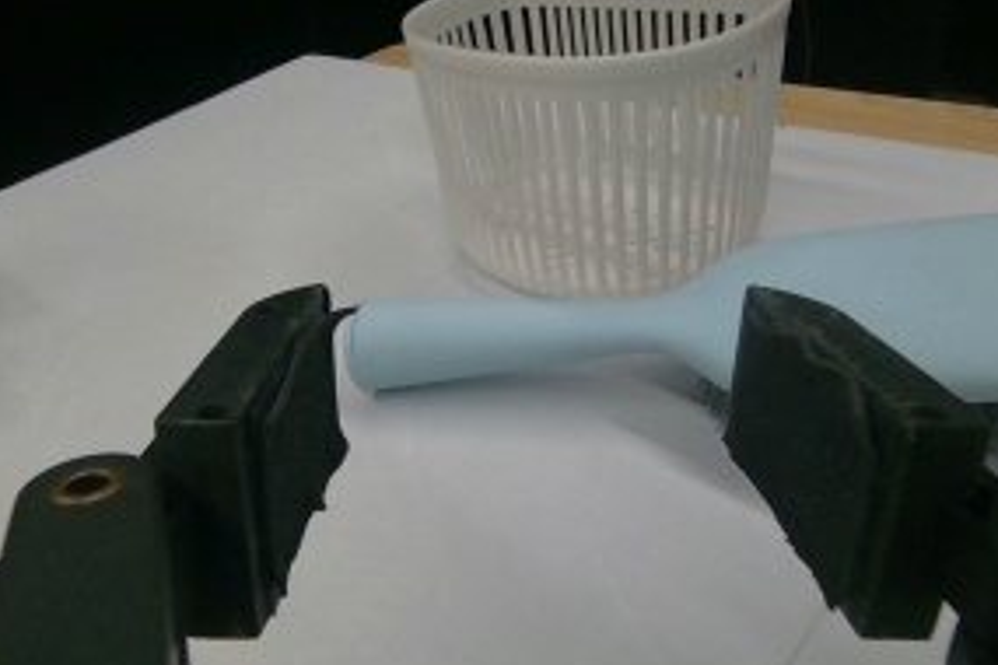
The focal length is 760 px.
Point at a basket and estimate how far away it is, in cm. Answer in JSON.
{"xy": [597, 71], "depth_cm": 21.6}
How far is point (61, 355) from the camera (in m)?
0.313
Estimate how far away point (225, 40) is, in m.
0.867
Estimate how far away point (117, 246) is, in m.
0.385
